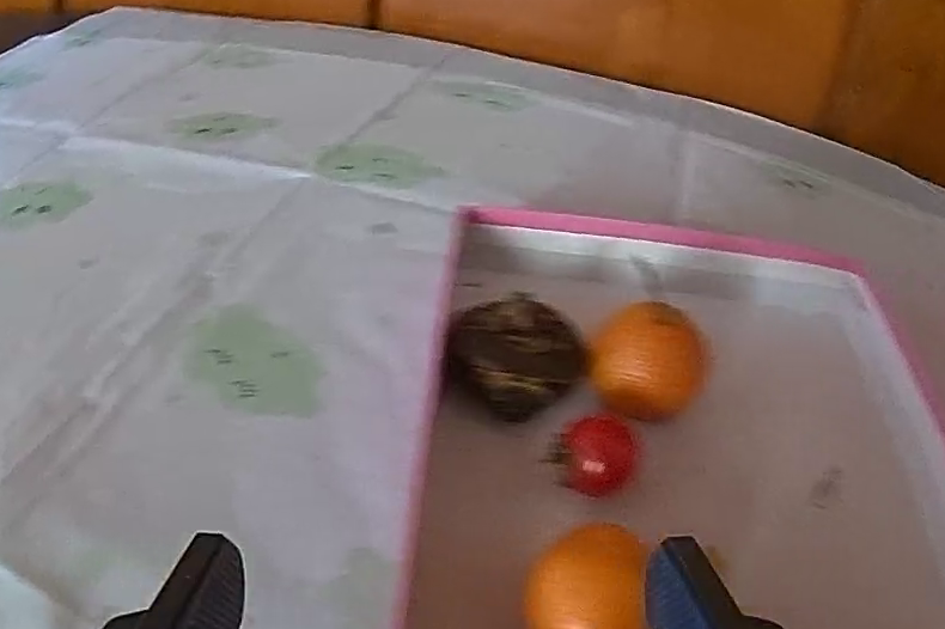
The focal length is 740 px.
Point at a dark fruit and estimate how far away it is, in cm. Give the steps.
Pixel: (517, 354)
Edges: (461, 312), (563, 394)
Span in the image = sqrt((563 - 461)^2 + (394 - 312)^2) = 131 px
Actual span: about 4.4 cm
Depth = focal length * actual span / span in the image = 740 * 4.4 / 131 = 24.9 cm
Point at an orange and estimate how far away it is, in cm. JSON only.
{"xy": [583, 603], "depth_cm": 16.6}
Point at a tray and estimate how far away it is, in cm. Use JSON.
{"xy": [816, 468], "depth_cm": 23.6}
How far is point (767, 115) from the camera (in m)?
0.502
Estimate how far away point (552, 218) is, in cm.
29.9
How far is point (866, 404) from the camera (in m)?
0.261
